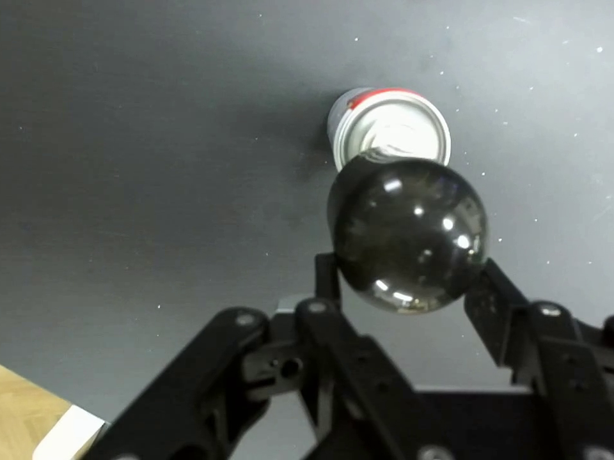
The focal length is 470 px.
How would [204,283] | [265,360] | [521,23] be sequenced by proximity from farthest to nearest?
[204,283] > [521,23] > [265,360]

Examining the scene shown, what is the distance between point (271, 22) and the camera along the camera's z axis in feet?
1.070

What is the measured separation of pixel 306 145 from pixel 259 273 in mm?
110

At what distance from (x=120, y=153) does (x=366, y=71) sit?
0.629 feet

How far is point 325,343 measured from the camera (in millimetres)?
103

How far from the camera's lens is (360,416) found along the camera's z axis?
8.2 centimetres

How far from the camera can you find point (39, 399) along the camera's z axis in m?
1.338

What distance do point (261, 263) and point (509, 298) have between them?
0.870 feet

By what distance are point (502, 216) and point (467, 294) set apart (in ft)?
0.741

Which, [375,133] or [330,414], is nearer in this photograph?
[330,414]

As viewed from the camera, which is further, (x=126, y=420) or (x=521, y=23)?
(x=521, y=23)

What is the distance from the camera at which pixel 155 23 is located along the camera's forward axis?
0.328 m

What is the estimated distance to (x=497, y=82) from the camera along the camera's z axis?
13.20 inches

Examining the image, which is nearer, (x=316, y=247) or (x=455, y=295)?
(x=455, y=295)

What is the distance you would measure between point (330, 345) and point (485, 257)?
7.5 cm

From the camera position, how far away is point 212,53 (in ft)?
1.092

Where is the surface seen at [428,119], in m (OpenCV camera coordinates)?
(0.054, -0.049, 0.206)

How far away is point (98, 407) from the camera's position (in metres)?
0.424

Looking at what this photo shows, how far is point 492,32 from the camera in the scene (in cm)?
32.6

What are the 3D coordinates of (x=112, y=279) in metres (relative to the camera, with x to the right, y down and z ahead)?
(-0.158, 0.040, 0.387)

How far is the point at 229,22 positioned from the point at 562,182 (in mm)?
274

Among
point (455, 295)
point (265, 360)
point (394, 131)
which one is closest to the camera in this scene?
point (265, 360)

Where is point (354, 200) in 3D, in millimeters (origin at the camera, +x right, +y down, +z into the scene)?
(15, -9, 149)
